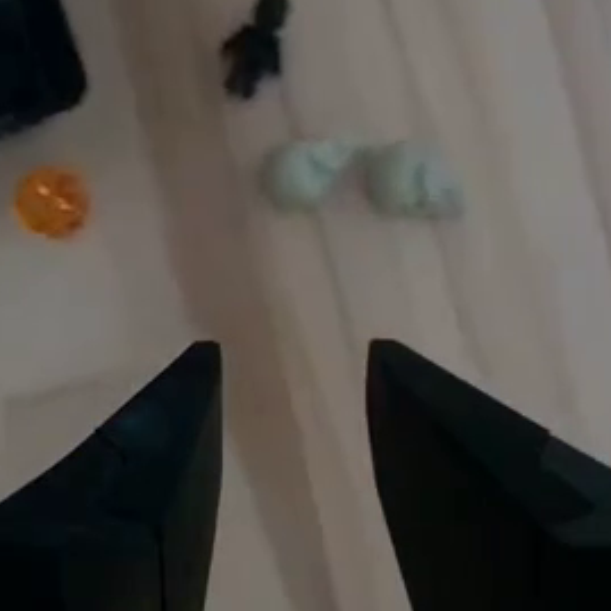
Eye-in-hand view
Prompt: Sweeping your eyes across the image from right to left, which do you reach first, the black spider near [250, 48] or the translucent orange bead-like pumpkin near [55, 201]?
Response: the black spider

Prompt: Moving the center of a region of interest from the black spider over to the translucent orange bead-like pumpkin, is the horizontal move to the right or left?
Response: left

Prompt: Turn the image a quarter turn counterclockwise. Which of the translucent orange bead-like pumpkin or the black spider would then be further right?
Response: the translucent orange bead-like pumpkin

